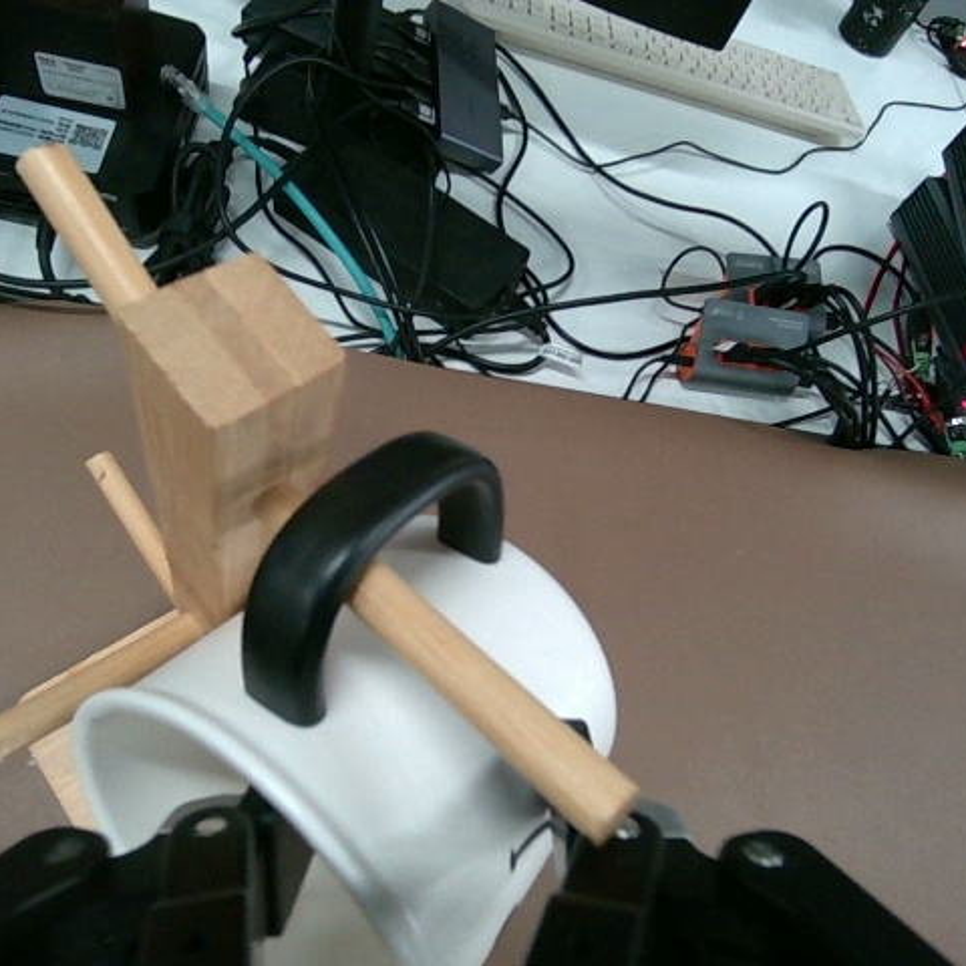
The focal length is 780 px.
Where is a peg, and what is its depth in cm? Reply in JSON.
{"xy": [484, 699], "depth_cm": 11.3}
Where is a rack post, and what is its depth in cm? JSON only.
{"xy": [228, 417], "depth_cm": 11.2}
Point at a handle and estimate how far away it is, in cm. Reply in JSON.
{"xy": [363, 562], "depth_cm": 11.9}
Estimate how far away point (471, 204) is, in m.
0.65
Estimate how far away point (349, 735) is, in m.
0.13
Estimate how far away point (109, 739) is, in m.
0.16
